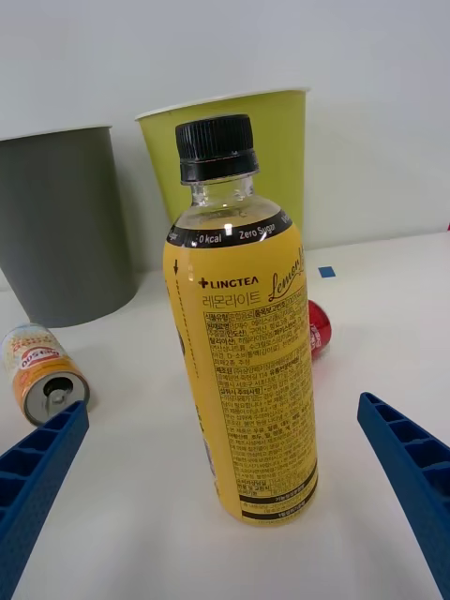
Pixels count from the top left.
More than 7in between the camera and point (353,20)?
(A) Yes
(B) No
(A)
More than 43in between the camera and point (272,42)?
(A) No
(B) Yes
(A)
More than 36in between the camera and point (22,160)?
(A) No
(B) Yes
(A)
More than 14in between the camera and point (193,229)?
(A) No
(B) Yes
(A)
